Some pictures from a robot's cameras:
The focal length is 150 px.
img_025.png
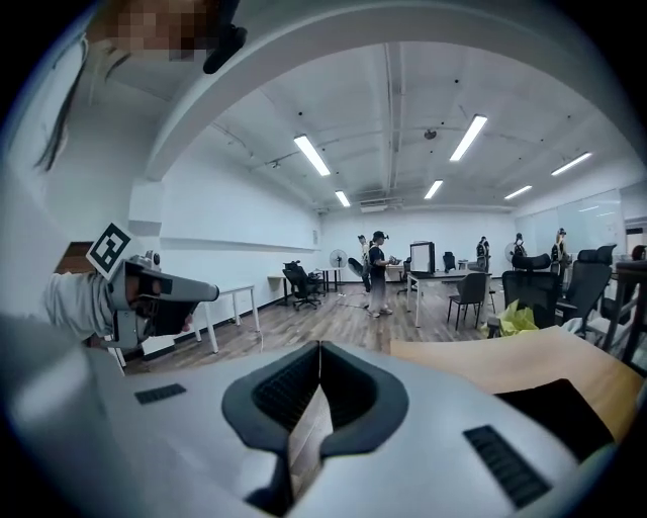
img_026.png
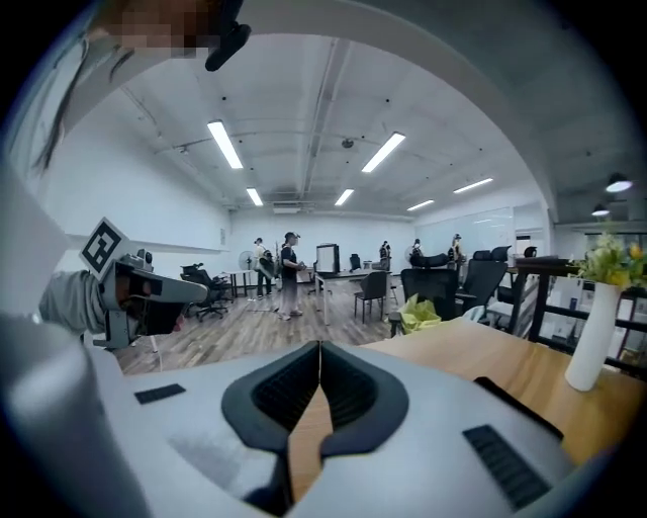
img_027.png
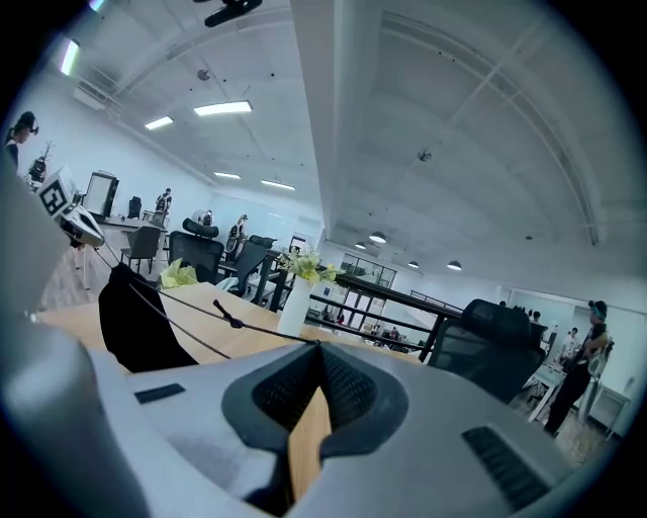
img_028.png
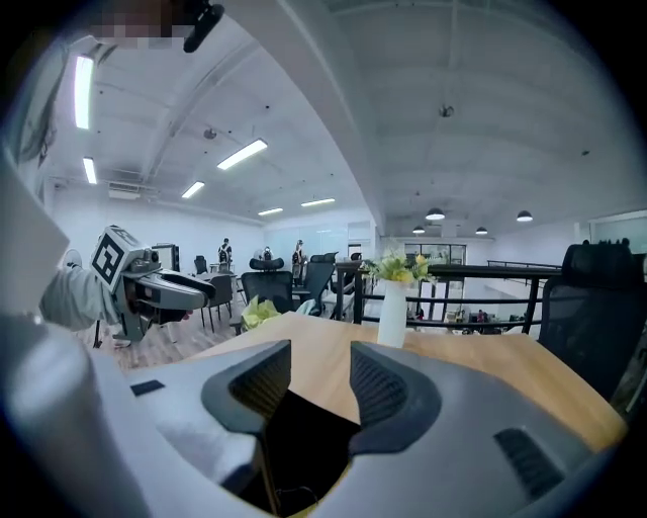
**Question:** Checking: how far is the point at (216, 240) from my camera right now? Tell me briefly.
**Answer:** Looks like 5.04m.

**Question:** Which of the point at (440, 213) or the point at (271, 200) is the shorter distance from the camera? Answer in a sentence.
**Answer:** The nearer one is the point at (440, 213).

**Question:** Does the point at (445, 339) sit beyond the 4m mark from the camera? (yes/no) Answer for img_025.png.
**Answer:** no

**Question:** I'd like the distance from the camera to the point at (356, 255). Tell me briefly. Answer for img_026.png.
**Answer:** About 5.35m from the camera.

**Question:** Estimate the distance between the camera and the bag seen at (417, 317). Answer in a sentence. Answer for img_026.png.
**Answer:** The depth is 1.10m.

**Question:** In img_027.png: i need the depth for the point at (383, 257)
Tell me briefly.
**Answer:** 6.60m.

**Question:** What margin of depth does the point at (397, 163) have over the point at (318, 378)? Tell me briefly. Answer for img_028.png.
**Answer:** Looks like 2.89m.

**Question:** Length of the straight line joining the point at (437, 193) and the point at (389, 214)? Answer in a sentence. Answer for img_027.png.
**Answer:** That's roughly 1.93m.

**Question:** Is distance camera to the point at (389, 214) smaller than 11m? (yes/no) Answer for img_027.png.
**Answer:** yes

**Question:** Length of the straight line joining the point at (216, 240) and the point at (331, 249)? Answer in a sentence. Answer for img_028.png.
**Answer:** My estimate is 4.31m.

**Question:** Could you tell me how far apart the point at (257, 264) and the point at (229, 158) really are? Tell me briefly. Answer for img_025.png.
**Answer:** About 2.19m.

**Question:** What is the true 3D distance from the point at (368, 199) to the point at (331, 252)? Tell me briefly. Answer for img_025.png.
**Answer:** 2.29m

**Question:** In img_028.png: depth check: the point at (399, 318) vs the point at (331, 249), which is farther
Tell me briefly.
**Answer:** The point at (331, 249), by depth.

